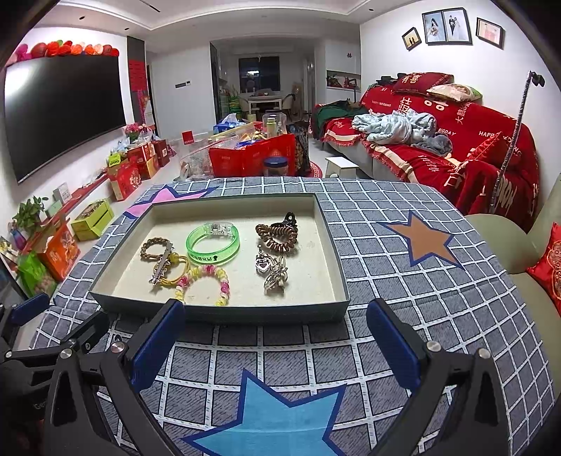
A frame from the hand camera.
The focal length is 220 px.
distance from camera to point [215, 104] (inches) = 156.1
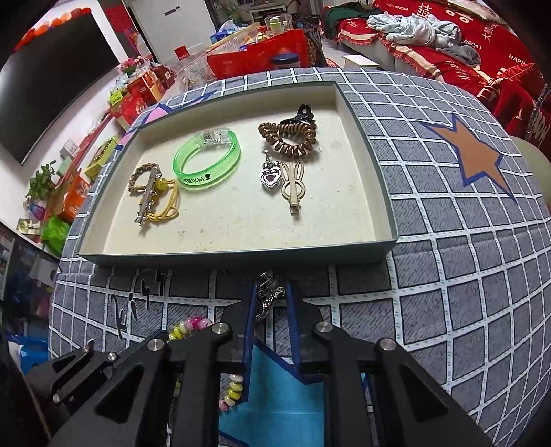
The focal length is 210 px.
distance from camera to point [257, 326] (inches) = 5.2
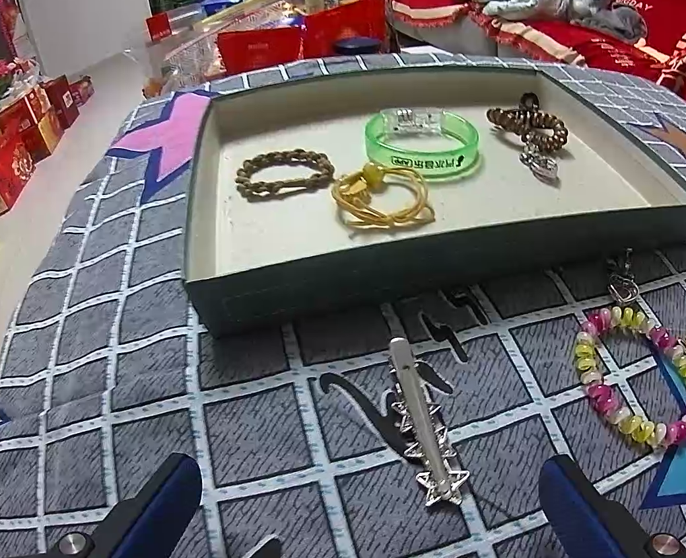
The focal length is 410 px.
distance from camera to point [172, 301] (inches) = 7.5
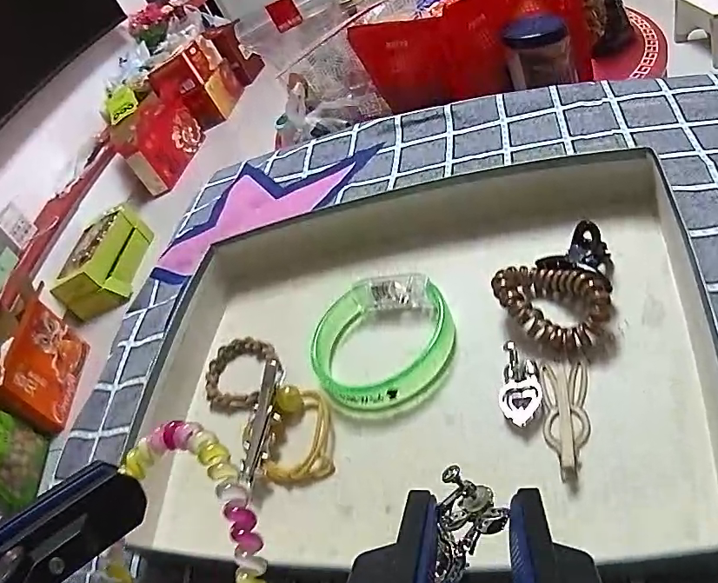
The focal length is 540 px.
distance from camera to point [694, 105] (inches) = 12.4
